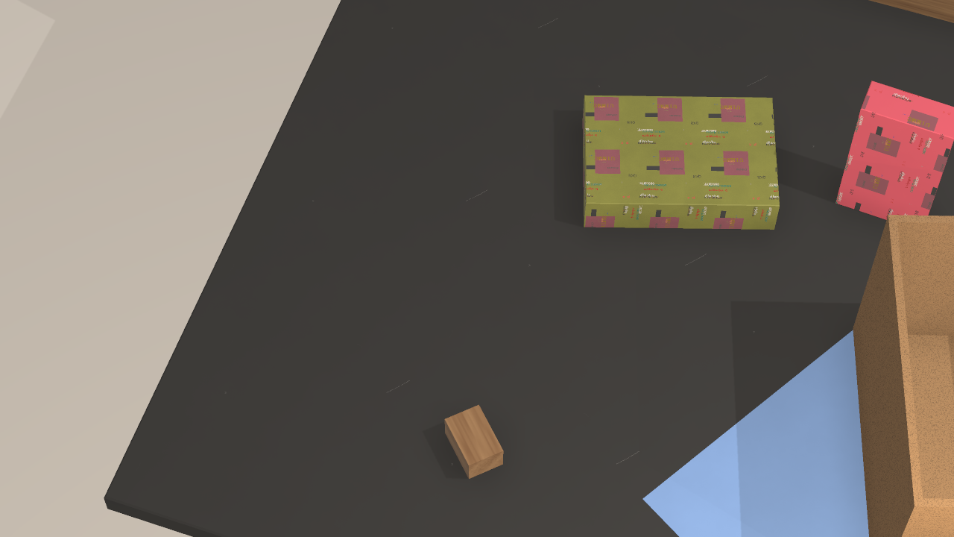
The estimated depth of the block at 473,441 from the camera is 6.9 feet.
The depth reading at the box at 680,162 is 7.4 feet.
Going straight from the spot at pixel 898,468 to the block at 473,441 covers 1.4 feet.
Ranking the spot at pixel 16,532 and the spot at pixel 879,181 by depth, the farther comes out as the spot at pixel 16,532.
